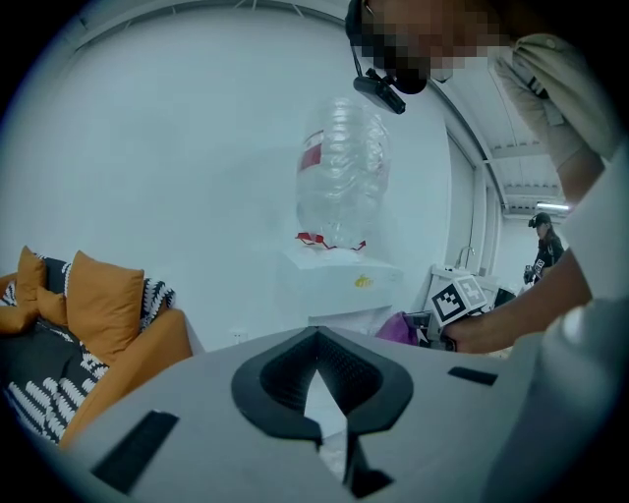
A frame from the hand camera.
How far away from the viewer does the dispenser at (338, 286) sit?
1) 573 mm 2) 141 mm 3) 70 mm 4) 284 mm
4

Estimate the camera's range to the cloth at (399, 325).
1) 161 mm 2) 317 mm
2

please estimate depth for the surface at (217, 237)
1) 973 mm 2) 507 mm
2

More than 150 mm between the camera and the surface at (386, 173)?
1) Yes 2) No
1

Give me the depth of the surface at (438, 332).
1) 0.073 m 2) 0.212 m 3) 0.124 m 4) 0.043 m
2

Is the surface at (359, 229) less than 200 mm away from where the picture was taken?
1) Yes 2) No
2

